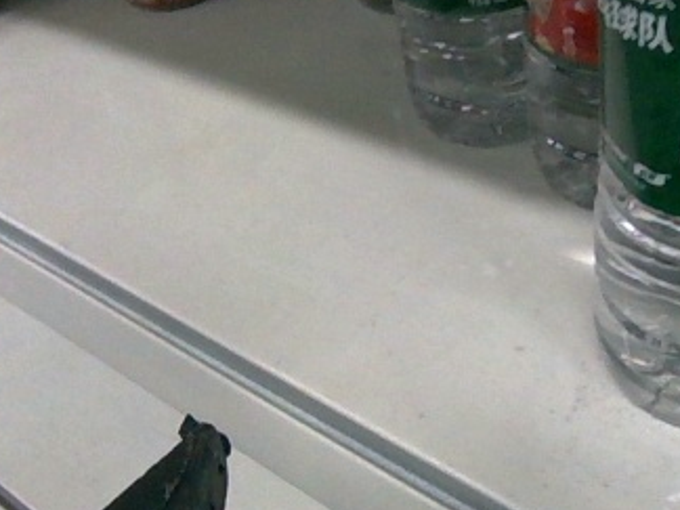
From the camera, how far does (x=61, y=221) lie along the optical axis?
34.9 centimetres

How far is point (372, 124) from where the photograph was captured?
13.99 inches

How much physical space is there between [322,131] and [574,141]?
12.3cm

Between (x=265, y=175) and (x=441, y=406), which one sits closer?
(x=441, y=406)

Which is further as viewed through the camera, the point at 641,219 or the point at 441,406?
the point at 441,406

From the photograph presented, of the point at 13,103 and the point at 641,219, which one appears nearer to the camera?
the point at 641,219

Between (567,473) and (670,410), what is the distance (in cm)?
3.3

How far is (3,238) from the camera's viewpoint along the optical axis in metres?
0.366

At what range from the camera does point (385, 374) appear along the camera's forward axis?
0.260 meters

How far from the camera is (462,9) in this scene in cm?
28.4

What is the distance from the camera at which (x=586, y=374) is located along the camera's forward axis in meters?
0.242

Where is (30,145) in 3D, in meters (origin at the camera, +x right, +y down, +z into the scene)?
(-0.133, -0.048, 0.394)

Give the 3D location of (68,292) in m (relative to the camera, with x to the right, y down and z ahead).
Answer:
(-0.098, 0.014, 0.330)

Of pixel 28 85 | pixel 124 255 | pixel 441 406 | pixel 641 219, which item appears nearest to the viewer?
pixel 641 219

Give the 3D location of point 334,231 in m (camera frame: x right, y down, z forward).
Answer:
(-0.001, -0.008, 0.312)

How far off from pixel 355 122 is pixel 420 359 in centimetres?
13.4

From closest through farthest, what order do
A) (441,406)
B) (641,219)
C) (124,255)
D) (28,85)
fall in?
(641,219)
(441,406)
(124,255)
(28,85)

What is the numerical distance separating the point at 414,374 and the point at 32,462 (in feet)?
1.356

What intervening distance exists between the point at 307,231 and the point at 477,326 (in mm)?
81

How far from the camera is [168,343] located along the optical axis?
0.988ft

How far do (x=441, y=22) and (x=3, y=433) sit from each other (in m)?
0.463

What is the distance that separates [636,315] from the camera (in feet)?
0.649

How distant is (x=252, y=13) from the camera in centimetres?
44.3
